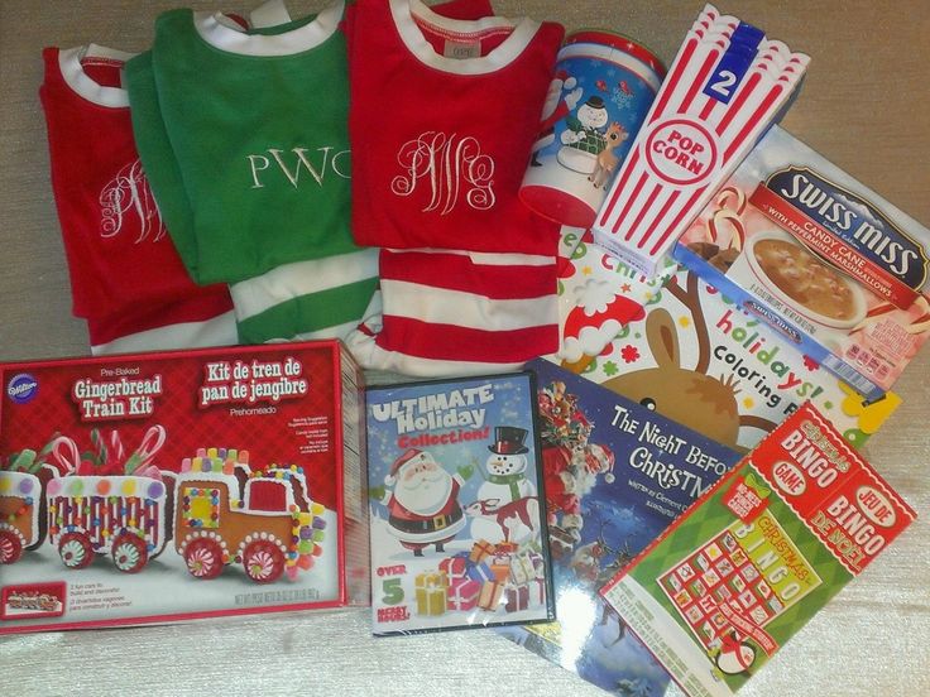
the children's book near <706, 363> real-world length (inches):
10.7
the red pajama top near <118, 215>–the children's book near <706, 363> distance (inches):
19.2
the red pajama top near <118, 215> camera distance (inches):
39.8
